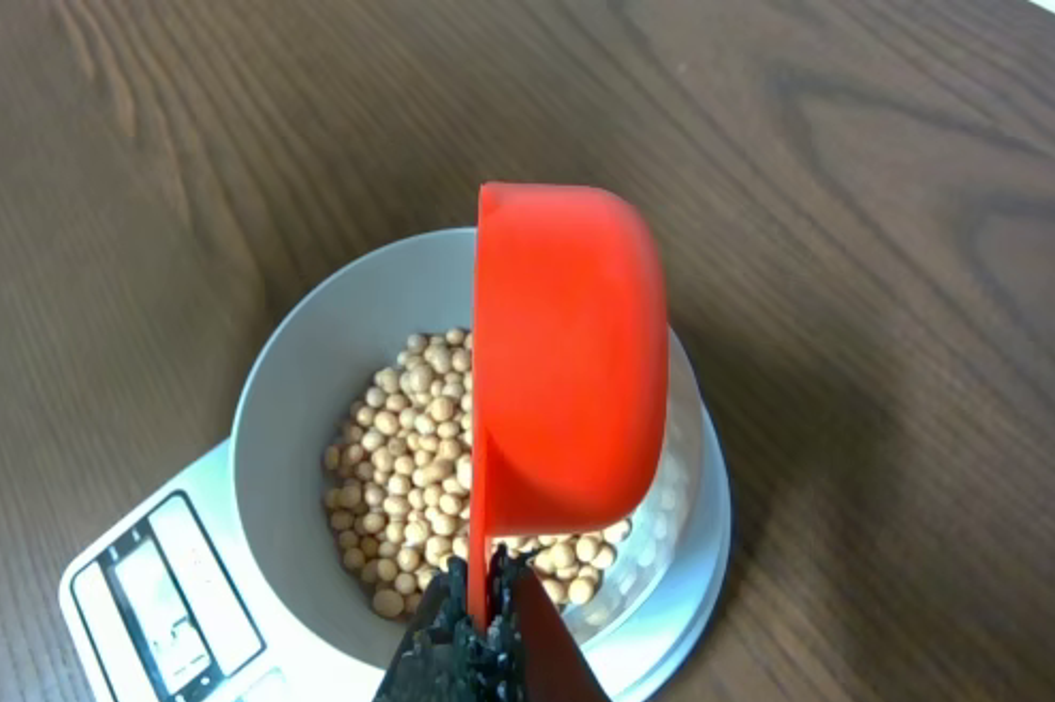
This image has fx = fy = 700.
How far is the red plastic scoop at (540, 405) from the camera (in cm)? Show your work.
Real size ~ 2.8 cm
Endpoints: (474, 404), (662, 409)
Apparent size = sqrt((662 - 474)**2 + (409 - 404)**2) = 188 px
Distance = focal length * real size / apparent size = 700 * 2.8 / 188 = 10.4 cm
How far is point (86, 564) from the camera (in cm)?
24.9
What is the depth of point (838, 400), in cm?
24.3
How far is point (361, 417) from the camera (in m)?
0.21
